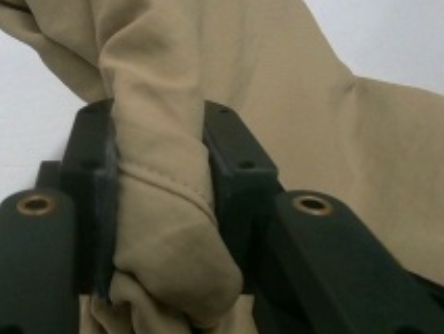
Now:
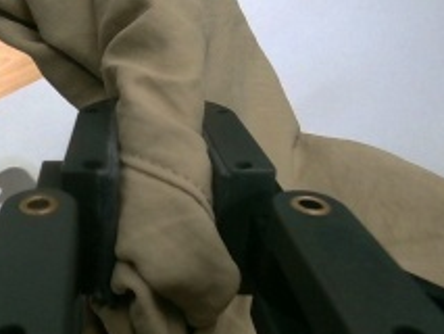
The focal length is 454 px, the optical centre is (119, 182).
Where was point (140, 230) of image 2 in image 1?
moved
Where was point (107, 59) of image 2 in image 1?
moved
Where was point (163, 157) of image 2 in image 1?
moved
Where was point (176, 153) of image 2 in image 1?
moved
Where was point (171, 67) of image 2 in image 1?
moved
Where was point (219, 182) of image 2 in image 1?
on the gripper
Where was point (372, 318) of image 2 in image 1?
on the gripper
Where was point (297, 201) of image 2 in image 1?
on the gripper
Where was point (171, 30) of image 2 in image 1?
moved
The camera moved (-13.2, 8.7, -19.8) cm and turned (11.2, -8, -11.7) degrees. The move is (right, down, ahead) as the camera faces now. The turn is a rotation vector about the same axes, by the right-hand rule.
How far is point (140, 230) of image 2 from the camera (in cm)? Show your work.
Match in image 1: it moved, so can't triangulate
Depth ≈ 8.8 cm
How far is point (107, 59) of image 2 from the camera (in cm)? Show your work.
Match in image 1: it moved, so can't triangulate
Depth ≈ 11.3 cm
